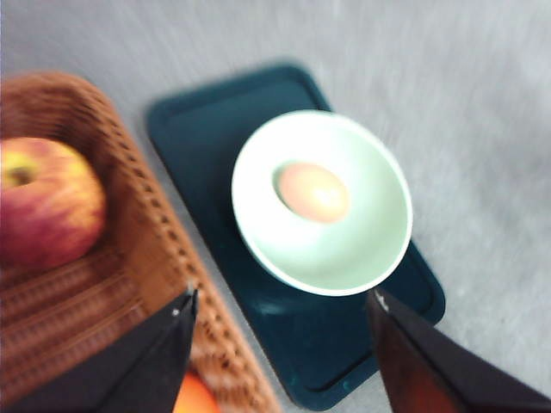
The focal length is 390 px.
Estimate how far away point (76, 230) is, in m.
0.219
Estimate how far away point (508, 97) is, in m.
0.477
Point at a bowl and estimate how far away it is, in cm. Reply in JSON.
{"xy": [343, 257], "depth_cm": 31.0}
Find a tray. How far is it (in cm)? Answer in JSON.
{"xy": [314, 339], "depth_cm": 30.3}
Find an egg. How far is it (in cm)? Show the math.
Position in the image: (308, 188)
Edges: (278, 175), (348, 210)
Size in pixels = sqrt((348 - 278)**2 + (210 - 175)**2) = 78 px
Real size ~ 6.3 cm
Distance from the camera = focal length * real size / size in pixels = 390 * 6.3 / 78 = 31.5 cm
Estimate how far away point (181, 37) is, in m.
0.358
